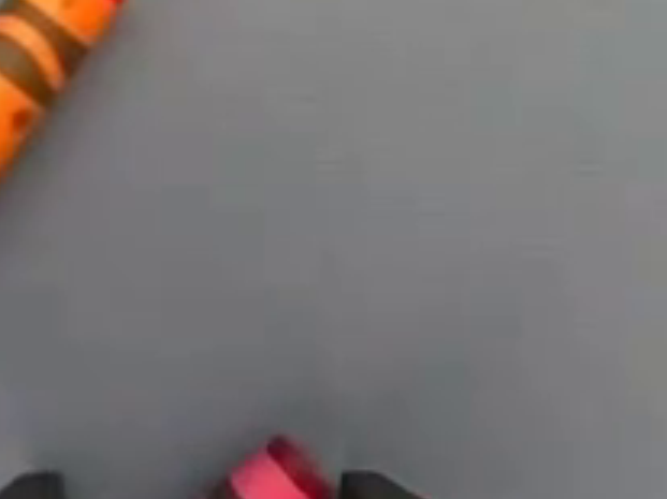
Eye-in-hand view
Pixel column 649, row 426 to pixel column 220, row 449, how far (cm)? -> 4.3 centimeters
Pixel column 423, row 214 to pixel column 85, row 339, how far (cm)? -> 3.4 centimeters
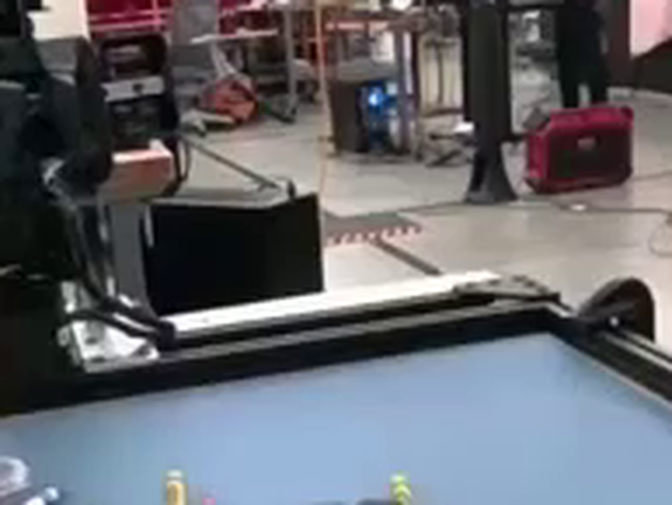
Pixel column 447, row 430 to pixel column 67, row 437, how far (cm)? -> 21.7 centimeters
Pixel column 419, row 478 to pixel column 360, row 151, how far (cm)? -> 409.6 centimeters
